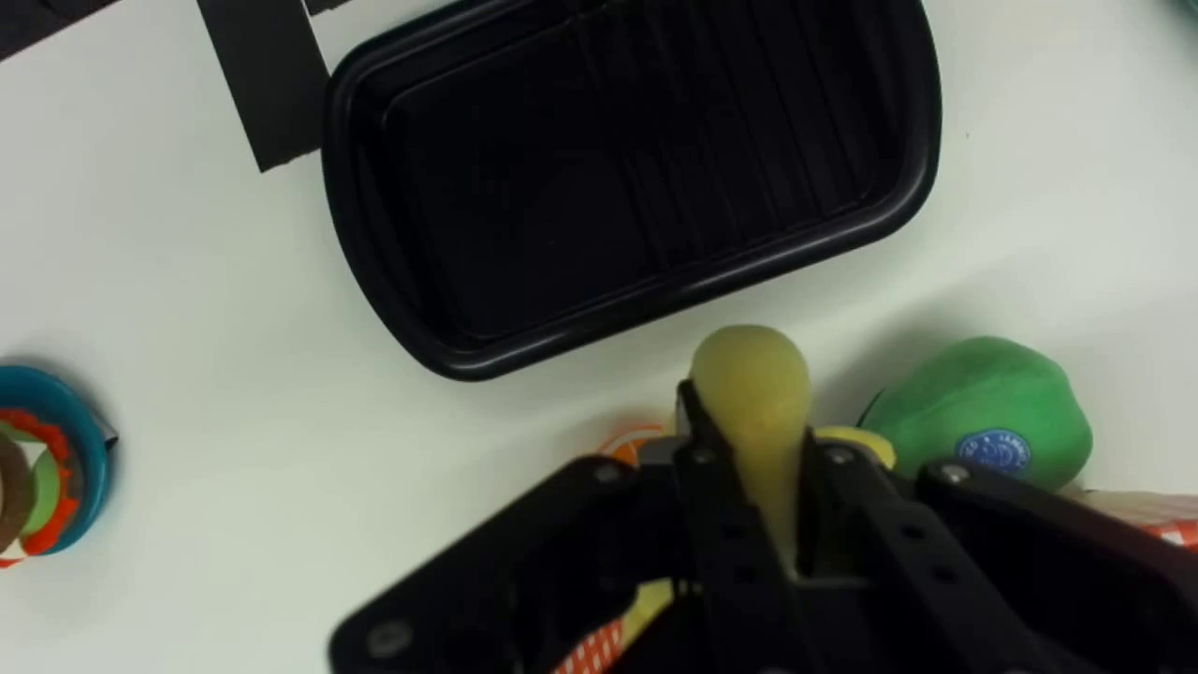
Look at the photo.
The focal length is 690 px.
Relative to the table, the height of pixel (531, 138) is 0 cm.
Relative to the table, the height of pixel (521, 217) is 0 cm.
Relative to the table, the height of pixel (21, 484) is 4 cm.
